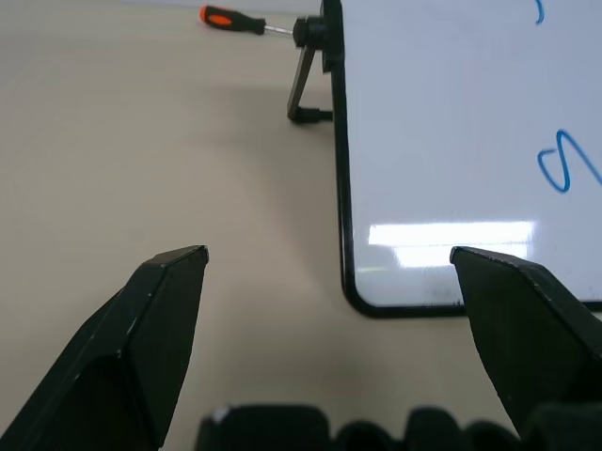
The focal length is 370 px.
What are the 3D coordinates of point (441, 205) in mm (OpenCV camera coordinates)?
(59, -9, 156)

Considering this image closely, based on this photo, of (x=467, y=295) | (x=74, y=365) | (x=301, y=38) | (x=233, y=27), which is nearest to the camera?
(x=74, y=365)

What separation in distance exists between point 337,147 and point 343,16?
0.223ft

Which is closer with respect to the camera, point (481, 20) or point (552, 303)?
point (552, 303)

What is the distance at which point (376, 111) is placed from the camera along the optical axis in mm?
164

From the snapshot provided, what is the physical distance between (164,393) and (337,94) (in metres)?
0.135

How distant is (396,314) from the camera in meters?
0.135

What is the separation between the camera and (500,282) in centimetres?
8.0

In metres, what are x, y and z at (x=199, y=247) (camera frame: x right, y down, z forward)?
(-0.026, 0.005, 0.096)

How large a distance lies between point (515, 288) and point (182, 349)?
0.233 ft

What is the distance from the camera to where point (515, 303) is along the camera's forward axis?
0.244 ft

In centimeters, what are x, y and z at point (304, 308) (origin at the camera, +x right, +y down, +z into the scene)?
(0.1, 3.2, 14.5)

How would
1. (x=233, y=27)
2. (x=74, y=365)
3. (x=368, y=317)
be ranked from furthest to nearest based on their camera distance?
1. (x=233, y=27)
2. (x=368, y=317)
3. (x=74, y=365)

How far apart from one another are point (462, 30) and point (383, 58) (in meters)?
0.044

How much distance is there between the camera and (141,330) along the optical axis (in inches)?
2.46

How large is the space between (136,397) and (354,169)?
0.389ft

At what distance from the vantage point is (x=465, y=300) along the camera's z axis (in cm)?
9.6

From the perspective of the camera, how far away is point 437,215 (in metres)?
0.154

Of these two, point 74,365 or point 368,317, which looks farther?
point 368,317

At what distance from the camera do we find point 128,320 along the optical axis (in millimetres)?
62

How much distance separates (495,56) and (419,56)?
38 mm

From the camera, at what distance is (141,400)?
6.3cm

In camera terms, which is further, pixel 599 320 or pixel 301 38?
pixel 301 38
